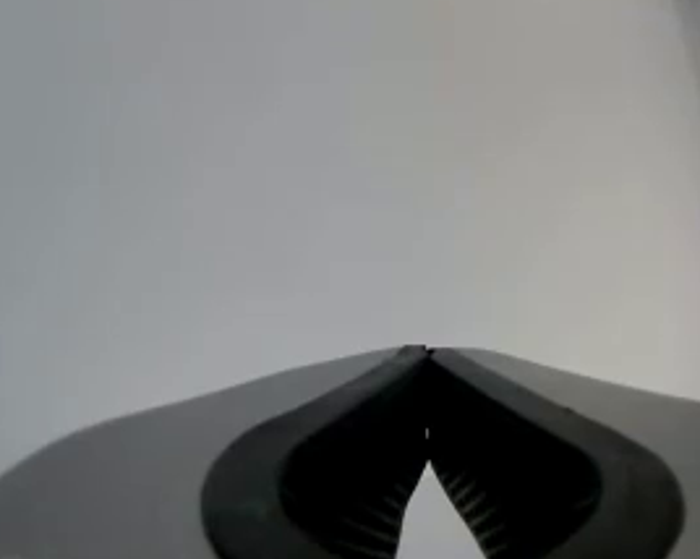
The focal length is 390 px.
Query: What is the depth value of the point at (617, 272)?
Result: approximately 69.5 cm
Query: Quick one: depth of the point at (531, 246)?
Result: approximately 57.5 cm
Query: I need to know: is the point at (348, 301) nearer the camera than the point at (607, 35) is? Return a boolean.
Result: true
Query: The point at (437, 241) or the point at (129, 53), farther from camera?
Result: the point at (437, 241)
